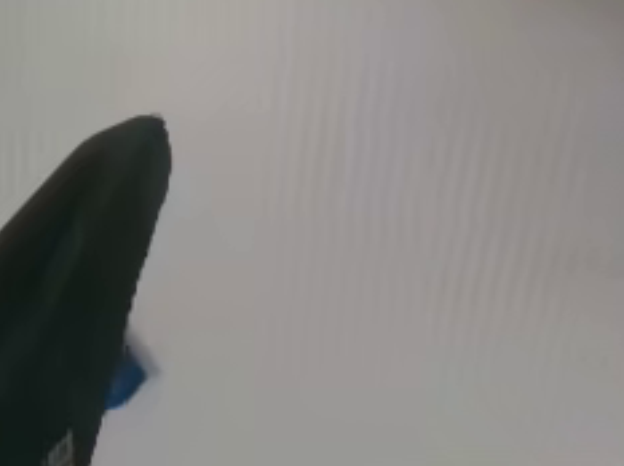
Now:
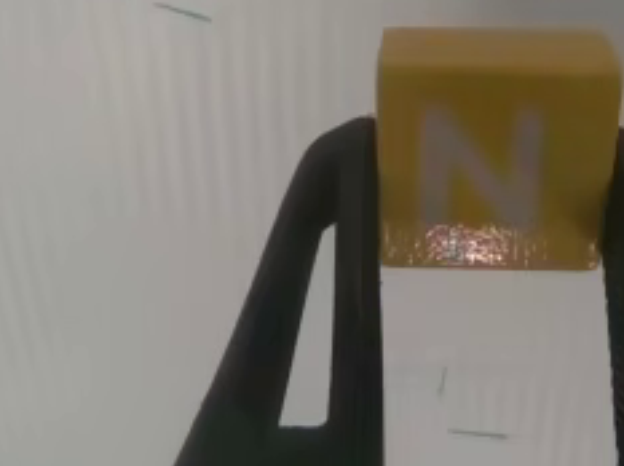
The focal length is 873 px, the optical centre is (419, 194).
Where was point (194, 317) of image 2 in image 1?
[452, 180]
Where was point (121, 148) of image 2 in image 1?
[435, 24]
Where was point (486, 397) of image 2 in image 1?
out of view
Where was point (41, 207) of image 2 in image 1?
[357, 64]
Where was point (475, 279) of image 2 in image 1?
out of view
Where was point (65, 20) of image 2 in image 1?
out of view
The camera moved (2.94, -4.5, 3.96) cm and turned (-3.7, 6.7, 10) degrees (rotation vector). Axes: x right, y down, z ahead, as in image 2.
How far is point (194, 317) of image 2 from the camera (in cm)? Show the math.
In image 1: (452, 180)
Lens distortion: small
Corrected for the turn = (452, 180) rotated by (3.7, -6.7, -10) degrees = (342, 127)
Shift in y = 127 - 317 = -190 px
Pixels from centre = 127 - 194 = -67 px
Depth = (focal length · move down - pixels from centre · move ahead) / shift = (873 · (-4.5) - (-67) · 3.96) / (-190) = (-3928.5 - (-265.32)) / (-190) = -3663.18 / (-190) = 19.3 cm
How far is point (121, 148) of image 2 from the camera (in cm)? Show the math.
In image 1: (435, 24)
Lens distortion: small
Corrected for the turn = (435, 24) rotated by (3.7, -6.7, -10) degrees = (297, -28)
Shift in x = 297 - 121 = 176 px
Pixels from centre = 297 - 419 = -122 px
Depth = (focal length · move right - pixels from centre · move ahead) / shift = (873 · 2.94 - (-122) · 3.96) / 176 = (2566.62 - (-483.12)) / 176 = 3049.74 / 176 = 17.3 cm
